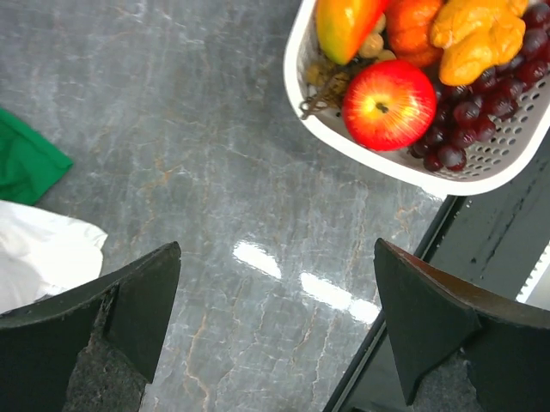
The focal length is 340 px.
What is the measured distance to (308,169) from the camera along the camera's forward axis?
0.385 m

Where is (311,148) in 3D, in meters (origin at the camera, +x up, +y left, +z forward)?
(0.067, -0.035, 0.382)

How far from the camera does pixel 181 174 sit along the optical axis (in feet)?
1.259

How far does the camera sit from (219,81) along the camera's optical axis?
375 mm

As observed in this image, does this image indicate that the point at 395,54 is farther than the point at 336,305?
No

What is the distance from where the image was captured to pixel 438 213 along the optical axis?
0.391m

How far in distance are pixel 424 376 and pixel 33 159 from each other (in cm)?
42.7

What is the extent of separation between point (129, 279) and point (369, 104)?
0.809 ft

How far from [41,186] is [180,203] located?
0.153 metres

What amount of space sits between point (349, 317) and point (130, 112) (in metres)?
0.347

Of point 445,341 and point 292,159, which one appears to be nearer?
point 445,341

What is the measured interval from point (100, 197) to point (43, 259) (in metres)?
0.086

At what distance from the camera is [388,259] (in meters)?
0.134

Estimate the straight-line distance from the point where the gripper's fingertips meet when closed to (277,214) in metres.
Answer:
0.240

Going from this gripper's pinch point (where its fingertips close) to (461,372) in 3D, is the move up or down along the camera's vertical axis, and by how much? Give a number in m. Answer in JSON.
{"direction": "down", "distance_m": 0.021}

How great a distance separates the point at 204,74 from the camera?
374 millimetres

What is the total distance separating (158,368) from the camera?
40.6 centimetres

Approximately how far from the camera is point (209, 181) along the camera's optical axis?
385 mm

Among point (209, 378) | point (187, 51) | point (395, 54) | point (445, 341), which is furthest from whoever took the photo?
point (209, 378)

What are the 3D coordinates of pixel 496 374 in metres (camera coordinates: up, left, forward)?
(-0.033, -0.043, 0.066)

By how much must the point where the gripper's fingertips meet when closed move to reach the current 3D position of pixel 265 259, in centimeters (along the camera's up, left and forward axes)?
(-4.2, 1.6, 24.5)

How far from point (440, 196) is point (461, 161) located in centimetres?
8.2

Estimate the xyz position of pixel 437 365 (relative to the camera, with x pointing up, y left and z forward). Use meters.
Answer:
(-0.043, -0.043, 0.091)

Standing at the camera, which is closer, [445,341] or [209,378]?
[445,341]

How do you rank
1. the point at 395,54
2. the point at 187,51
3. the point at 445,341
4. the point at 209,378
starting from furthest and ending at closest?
the point at 209,378 > the point at 187,51 > the point at 395,54 > the point at 445,341

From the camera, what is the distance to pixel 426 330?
3.83 inches

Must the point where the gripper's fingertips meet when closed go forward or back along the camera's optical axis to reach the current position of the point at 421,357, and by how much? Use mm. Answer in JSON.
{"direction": "back", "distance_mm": 48}
